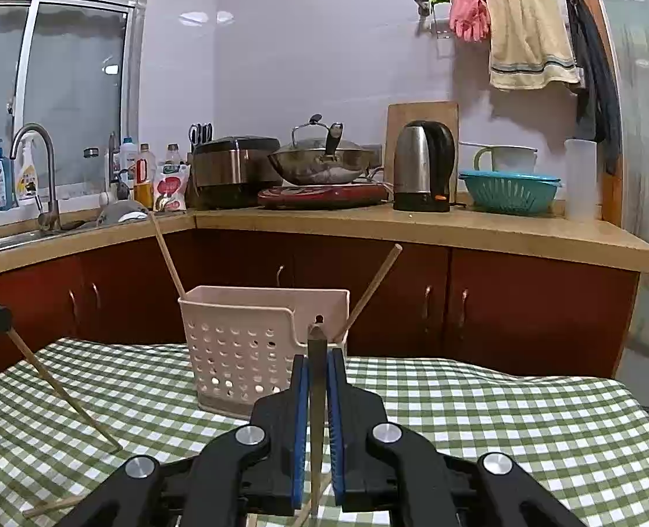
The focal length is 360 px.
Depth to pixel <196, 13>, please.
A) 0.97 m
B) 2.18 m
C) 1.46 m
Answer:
C
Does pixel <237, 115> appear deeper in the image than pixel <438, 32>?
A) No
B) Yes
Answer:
B
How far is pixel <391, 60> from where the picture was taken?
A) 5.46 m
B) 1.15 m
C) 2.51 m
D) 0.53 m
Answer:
B
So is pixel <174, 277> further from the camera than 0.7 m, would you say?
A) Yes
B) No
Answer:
B
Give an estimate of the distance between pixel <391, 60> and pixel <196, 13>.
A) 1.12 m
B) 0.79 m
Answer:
A
